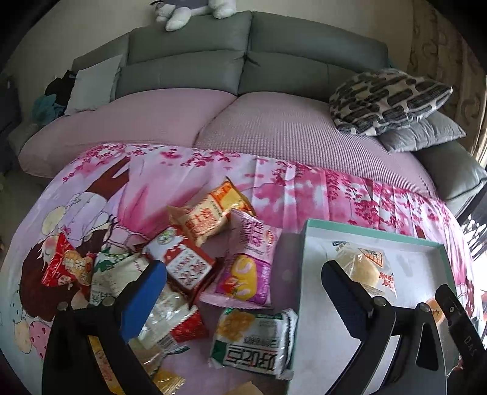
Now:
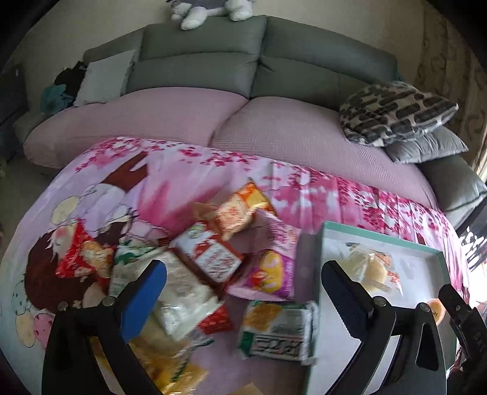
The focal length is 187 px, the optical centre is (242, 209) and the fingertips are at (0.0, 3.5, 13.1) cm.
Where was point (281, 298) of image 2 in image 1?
[258, 305]
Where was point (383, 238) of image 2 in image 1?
[377, 234]
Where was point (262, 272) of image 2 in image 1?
[234, 278]
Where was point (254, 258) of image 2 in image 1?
[227, 263]
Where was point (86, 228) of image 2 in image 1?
[69, 237]
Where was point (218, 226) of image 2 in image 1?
[192, 230]
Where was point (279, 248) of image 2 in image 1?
[253, 251]
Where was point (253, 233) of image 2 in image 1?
[228, 236]
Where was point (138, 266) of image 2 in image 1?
[113, 273]
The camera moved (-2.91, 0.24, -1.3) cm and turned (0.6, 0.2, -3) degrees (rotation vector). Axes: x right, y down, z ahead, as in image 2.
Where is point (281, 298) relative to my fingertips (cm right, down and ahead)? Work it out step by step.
In image 1: (258, 305)
Lens distortion: too large to triangulate
Estimated depth: about 16.4 cm
Right of the camera: about 3.8 cm
Down from the camera: about 8.6 cm
Offset = (right, down, depth) - fingertips = (3.8, 8.6, 16.4) - (0.0, 3.5, 13.1) = (3.8, 5.1, 3.3) cm
Between the fingers? no
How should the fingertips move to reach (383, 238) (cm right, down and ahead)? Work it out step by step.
In image 1: (377, 234)
Lens distortion: too large to triangulate
Estimated depth: about 21.0 cm
Right of the camera: about 20.1 cm
Down from the camera: about 4.2 cm
Offset = (right, down, depth) - fingertips = (20.1, 4.2, 21.0) - (0.0, 3.5, 13.1) = (20.1, 0.7, 7.9) cm
Between the fingers? no
